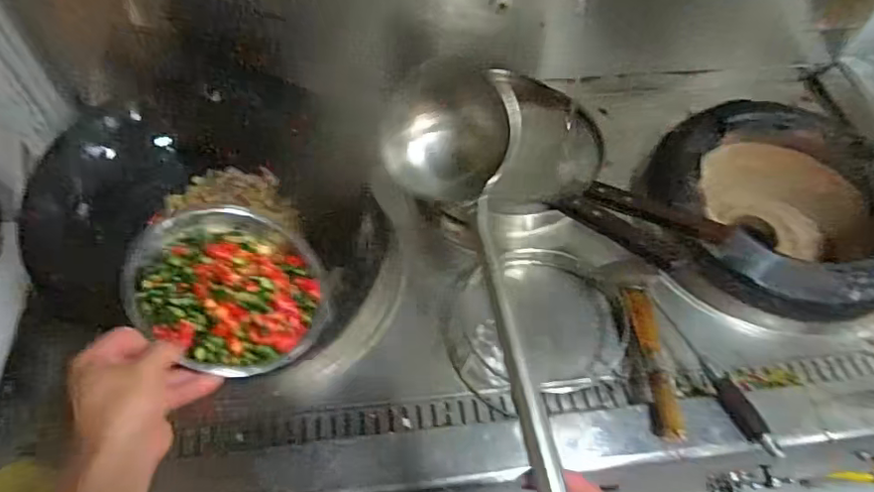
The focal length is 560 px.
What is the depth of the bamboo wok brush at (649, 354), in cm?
73.6
